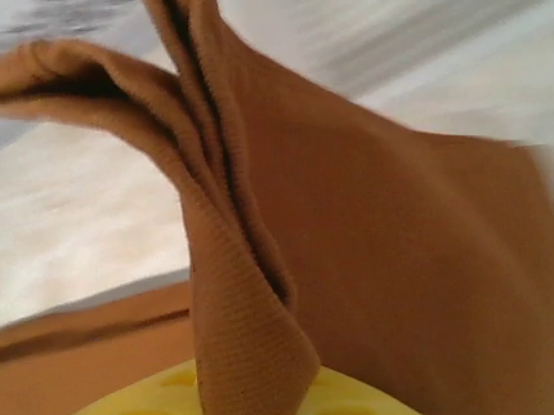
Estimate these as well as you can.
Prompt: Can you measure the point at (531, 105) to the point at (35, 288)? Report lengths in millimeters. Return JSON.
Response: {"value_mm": 497}

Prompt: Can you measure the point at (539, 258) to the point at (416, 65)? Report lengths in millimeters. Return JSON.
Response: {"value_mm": 176}

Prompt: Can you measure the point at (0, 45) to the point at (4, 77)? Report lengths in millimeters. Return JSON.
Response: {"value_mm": 507}

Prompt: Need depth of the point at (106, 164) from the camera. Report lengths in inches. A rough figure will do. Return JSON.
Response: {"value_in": 21}

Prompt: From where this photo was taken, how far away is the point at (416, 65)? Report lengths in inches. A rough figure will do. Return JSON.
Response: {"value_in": 16}

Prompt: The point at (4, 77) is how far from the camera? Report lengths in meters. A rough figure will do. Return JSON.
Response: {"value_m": 0.07}

